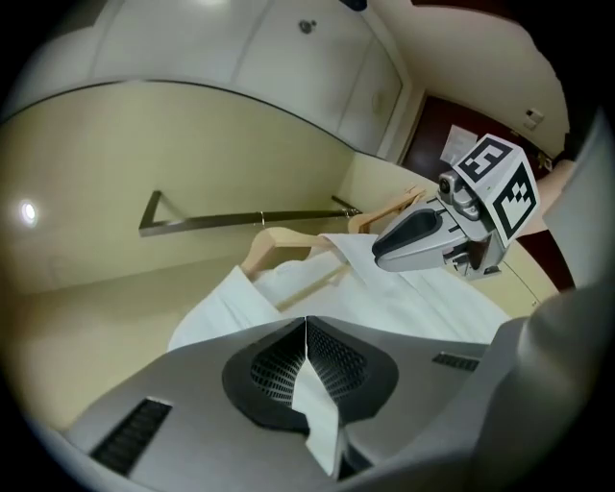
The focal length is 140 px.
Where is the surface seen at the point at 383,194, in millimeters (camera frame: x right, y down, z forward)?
(379, -239, 637)

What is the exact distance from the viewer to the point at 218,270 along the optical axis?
1.645 feet

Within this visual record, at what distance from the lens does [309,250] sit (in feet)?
1.04

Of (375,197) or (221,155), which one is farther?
(375,197)

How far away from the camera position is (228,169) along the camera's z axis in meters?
0.40

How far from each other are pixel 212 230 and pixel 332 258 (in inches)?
17.56

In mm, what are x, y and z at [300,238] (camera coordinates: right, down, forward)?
(-12, -10, 305)

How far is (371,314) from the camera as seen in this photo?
19.7 cm

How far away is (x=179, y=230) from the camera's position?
229mm

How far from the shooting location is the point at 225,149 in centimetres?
35.3

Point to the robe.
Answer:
(413, 298)

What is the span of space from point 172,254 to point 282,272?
0.46 meters

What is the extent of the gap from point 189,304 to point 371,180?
0.91 metres

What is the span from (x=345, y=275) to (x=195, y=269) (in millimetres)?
530

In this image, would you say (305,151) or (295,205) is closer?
(305,151)

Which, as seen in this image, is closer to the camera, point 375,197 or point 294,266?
point 294,266

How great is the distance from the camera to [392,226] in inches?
7.22

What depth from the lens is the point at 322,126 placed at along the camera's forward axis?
65.3 centimetres
